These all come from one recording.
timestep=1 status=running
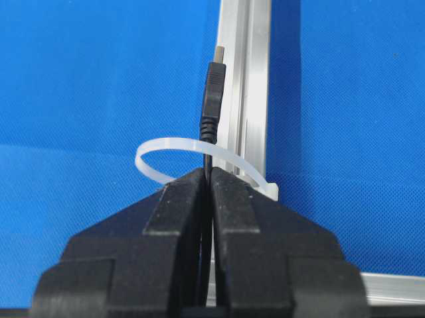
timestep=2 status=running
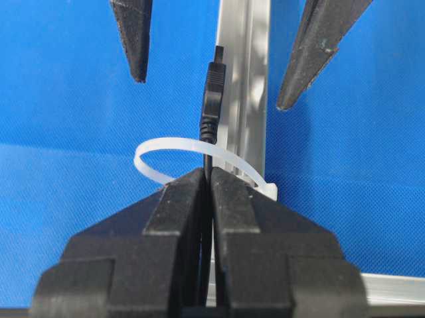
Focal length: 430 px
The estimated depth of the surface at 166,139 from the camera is 158 millimeters.
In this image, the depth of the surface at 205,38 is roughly 279 millimeters.
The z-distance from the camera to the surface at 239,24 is 244 millimeters.
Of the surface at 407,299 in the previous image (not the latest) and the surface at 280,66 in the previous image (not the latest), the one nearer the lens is the surface at 407,299 in the previous image (not the latest).
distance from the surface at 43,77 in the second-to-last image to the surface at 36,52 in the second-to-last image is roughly 21 millimeters
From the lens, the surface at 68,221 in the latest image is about 230 millimeters away.
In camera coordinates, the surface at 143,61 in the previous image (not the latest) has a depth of 274 millimeters.
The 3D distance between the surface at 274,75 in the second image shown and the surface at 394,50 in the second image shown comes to 80 millimeters.
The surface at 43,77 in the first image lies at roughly 270 millimeters from the camera.
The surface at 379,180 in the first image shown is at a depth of 238 millimeters.
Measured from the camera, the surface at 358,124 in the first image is 254 millimeters away.
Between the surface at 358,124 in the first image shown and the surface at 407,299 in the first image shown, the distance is 105 millimeters.
